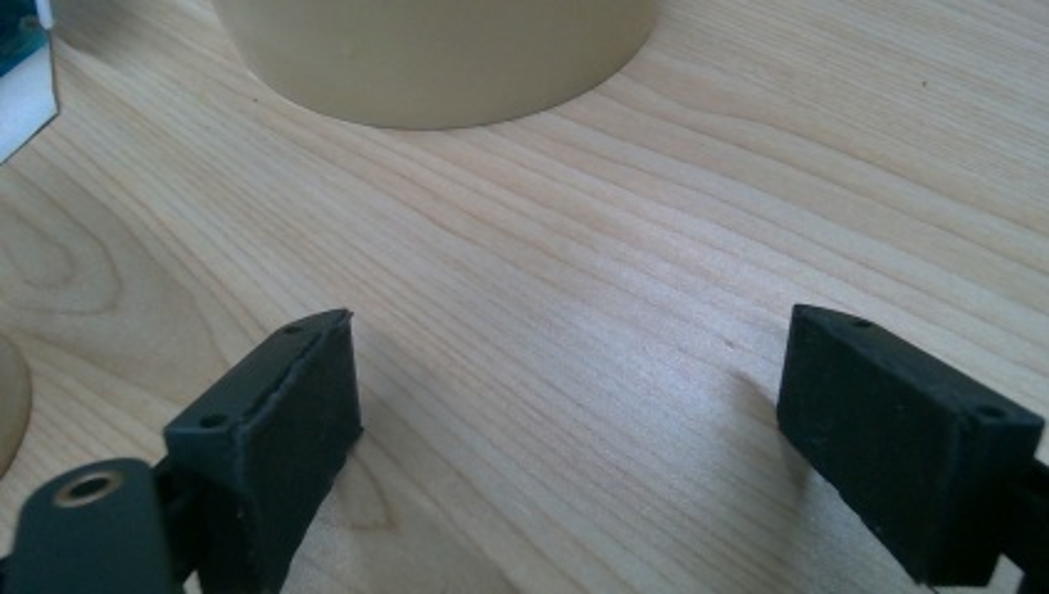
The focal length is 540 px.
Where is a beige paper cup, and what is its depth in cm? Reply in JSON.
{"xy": [384, 63], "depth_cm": 11.8}
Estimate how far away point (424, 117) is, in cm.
13.2
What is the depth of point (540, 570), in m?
0.088
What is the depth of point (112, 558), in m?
0.045
